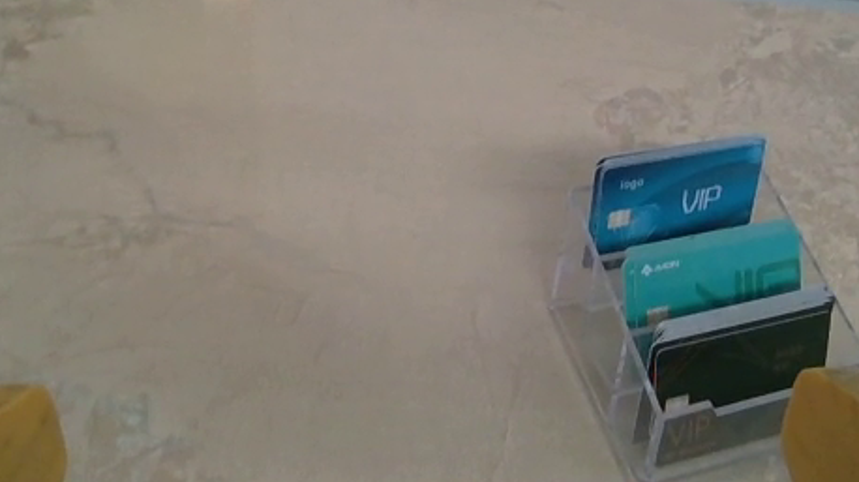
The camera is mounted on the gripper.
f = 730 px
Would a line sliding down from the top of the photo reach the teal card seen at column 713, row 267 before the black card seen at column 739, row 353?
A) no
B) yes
B)
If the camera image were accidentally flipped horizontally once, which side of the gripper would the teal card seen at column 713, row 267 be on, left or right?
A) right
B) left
B)
